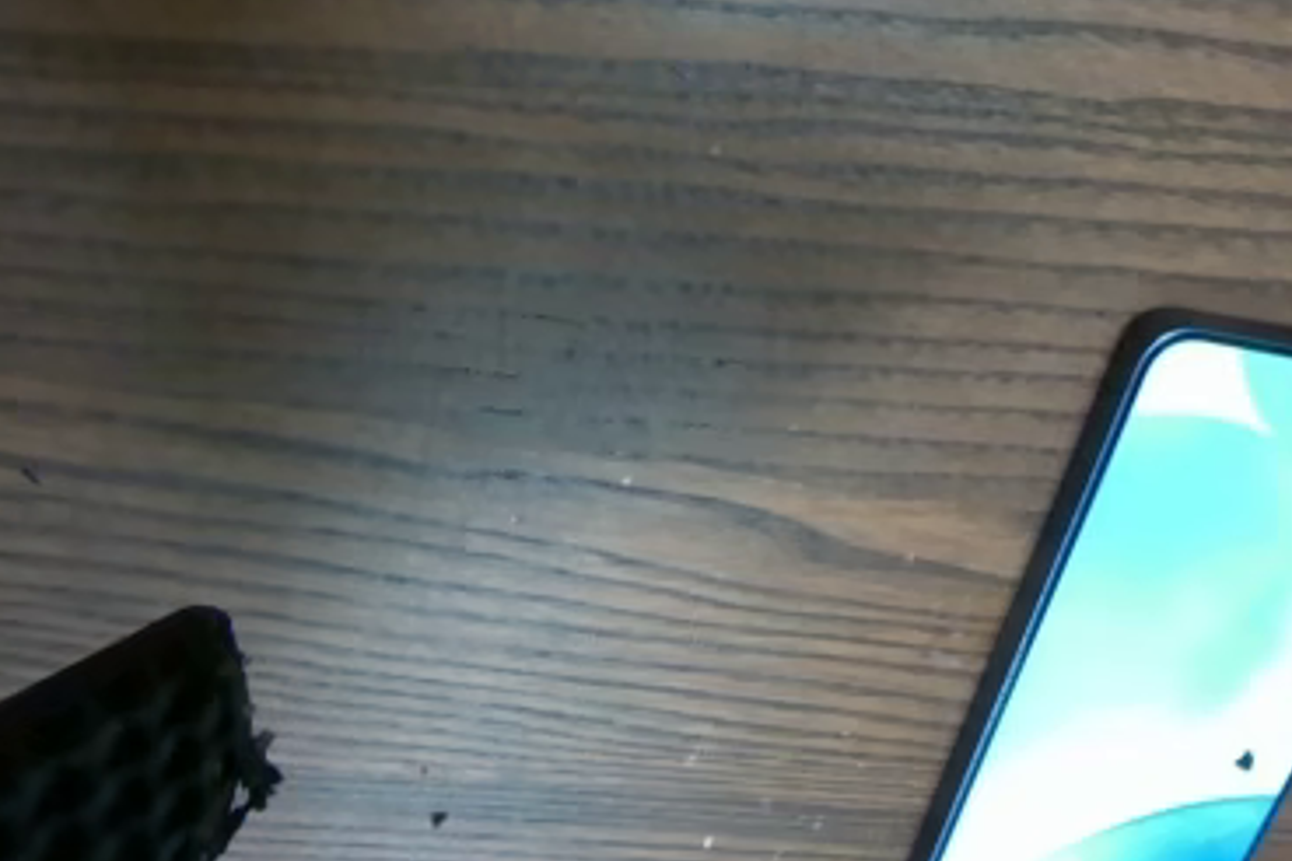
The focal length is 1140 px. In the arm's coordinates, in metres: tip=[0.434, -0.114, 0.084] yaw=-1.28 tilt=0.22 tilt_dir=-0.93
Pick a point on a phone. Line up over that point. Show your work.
Phone: at (1279, 442)
Where the gripper would land: (675, 277)
Error right in the picture: about 0.107 m
Error up in the picture: about -0.036 m
Picture right, in the arm's axes = (cos(yaw), sin(yaw)) = (cos(-1.28), sin(-1.28)) = (0.287, -0.958)
Picture up, in the arm's axes = (-sin(yaw), cos(yaw)) = (0.958, 0.287)
Move = error right * picture right + error up * picture up = 0.107 * (0.287, -0.958) + (-0.036) * (0.958, 0.287) = (-0.004, -0.113) m
Target = tip + move = (0.434, -0.114) + (-0.004, -0.113) = (0.430, -0.227) m
Distance to move = sqrt((-0.004)^2 + (-0.113)^2) = 0.113 m
Lined up already (within 0.02 m)? 0.113 >= 0.02, so no
